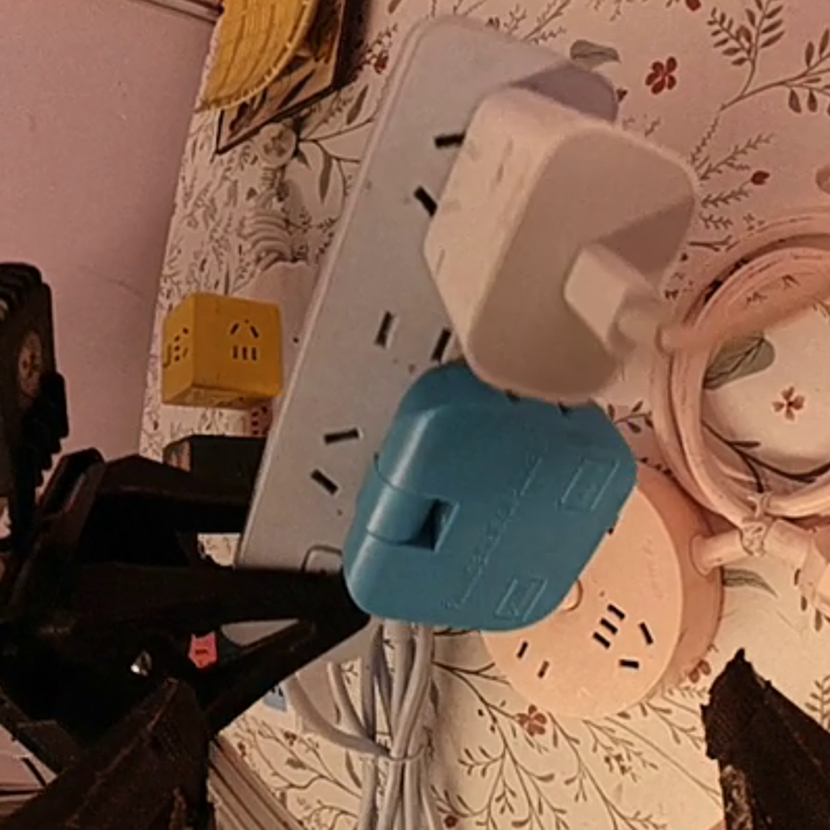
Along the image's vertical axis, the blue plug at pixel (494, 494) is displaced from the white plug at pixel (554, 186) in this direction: down.
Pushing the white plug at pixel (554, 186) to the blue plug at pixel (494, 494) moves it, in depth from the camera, farther
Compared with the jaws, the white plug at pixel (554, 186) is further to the right in the image.
